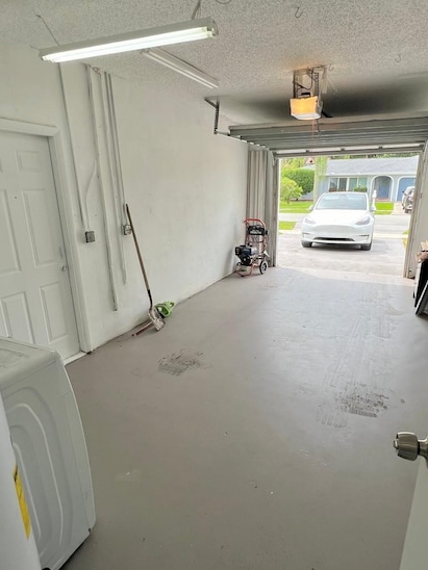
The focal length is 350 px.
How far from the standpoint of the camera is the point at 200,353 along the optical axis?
3432mm

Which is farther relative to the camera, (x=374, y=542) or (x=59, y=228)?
(x=59, y=228)

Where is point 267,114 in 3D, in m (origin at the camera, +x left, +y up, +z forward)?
(-0.89, 2.76, 5.77)

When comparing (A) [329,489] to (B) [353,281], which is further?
(B) [353,281]

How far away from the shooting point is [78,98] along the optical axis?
10.4ft

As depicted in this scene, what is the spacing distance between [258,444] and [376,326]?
97.8 inches

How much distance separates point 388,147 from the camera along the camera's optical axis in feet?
19.4

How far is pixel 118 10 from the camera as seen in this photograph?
7.60 ft

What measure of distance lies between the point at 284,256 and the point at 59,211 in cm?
574

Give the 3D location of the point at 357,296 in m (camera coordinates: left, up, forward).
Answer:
(-2.11, -0.19, 4.94)

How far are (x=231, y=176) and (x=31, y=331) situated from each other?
4.38 metres

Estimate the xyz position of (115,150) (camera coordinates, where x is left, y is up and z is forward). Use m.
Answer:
(0.97, 1.33, 3.58)

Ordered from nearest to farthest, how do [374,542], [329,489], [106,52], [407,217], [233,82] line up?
[374,542] → [329,489] → [106,52] → [233,82] → [407,217]

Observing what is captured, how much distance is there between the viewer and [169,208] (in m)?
4.56

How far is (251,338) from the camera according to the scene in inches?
147

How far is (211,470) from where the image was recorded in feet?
6.36

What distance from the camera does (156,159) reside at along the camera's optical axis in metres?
4.23

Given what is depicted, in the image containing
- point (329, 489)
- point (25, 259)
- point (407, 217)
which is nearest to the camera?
point (329, 489)

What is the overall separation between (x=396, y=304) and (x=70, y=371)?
4.11 metres

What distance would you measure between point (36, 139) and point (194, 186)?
2437 millimetres

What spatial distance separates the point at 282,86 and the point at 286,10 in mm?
1857

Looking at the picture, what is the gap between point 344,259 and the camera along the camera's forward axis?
24.6 feet

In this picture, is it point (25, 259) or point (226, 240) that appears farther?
point (226, 240)
